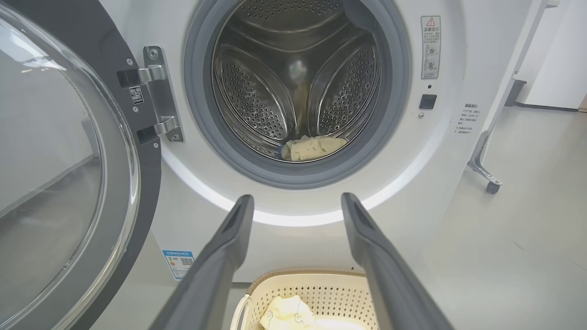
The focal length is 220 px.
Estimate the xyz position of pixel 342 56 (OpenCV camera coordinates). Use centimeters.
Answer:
(13.7, -32.9, 61.7)

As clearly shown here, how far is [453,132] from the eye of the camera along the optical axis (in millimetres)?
369

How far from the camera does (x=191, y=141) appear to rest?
0.399m

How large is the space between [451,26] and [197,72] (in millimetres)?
373

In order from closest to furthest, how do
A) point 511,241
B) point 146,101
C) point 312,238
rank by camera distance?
point 146,101
point 312,238
point 511,241

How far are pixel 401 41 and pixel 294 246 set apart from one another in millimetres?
413

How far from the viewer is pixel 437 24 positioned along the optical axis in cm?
30.2

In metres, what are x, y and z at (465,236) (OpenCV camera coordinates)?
(0.648, 0.228, 0.827)

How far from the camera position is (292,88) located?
0.672 m

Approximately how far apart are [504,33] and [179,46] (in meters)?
0.461

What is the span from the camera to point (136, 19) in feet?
0.989

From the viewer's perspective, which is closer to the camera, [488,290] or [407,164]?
[407,164]

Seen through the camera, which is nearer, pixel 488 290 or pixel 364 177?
pixel 364 177

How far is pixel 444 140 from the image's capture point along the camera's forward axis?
14.82 inches

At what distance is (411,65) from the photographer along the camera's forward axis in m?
0.336

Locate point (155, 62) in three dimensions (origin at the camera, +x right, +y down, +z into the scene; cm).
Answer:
(-20.5, -16.9, 33.0)

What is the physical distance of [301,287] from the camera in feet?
1.527

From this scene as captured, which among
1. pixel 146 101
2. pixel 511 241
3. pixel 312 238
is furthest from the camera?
pixel 511 241

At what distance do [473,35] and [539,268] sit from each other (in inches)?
35.69

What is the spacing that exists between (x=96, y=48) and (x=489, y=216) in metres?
1.319

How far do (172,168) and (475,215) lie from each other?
45.33 inches

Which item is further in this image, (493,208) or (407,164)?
(493,208)

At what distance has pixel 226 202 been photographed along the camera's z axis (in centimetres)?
44.4
